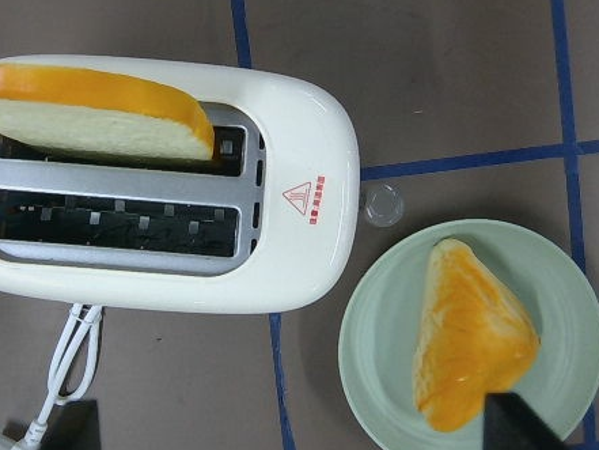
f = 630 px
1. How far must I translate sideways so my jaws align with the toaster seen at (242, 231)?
Left by 1.1 centimeters.
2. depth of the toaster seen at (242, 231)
Roughly 32.5 centimeters.
